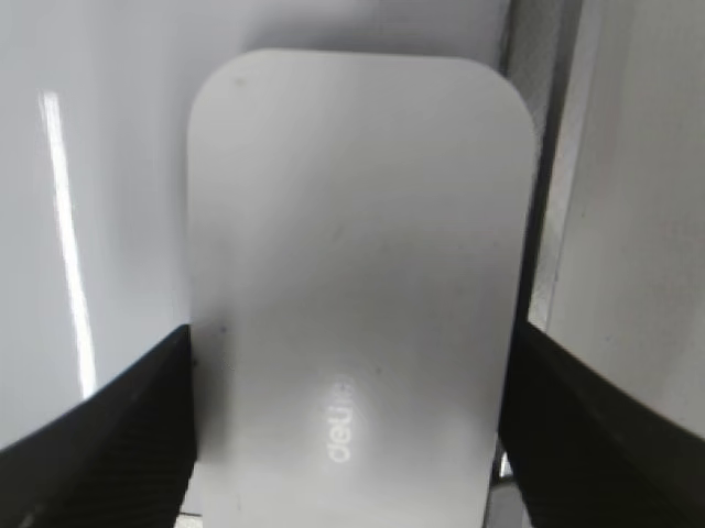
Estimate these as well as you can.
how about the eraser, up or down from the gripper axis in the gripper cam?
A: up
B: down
A
